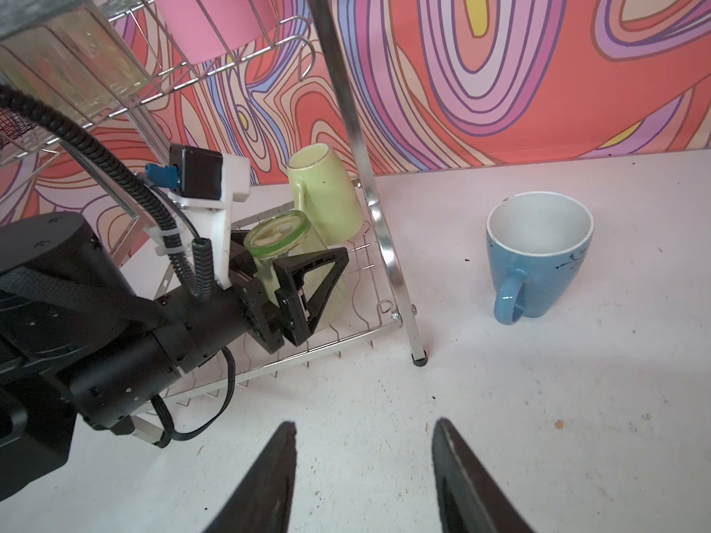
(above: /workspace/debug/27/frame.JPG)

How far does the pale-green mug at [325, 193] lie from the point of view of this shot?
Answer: 0.356 m
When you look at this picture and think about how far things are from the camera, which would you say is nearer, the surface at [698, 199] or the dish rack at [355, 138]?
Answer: The dish rack at [355, 138]
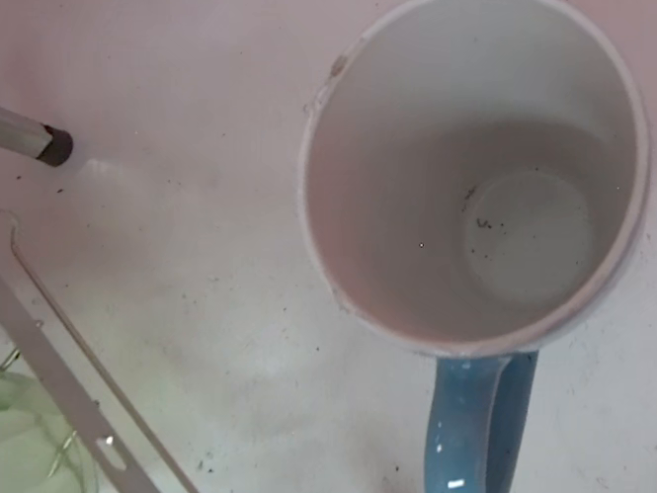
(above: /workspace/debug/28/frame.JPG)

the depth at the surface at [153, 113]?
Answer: 0.321 m
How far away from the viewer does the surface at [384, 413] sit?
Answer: 0.252 m
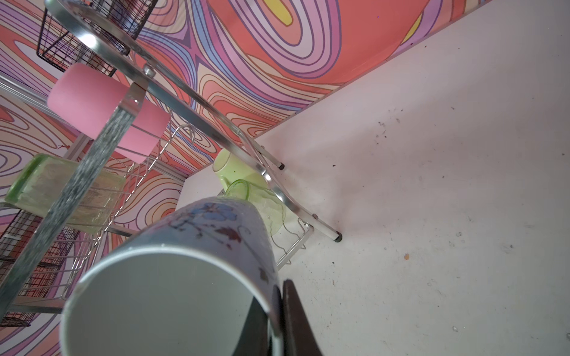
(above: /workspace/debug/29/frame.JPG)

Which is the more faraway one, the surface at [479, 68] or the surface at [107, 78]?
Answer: The surface at [479, 68]
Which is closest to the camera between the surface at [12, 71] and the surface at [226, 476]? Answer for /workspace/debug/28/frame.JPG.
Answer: The surface at [226, 476]
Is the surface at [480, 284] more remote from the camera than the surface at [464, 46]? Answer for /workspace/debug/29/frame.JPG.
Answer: No
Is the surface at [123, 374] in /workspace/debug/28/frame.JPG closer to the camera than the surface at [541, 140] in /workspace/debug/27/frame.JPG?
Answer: Yes
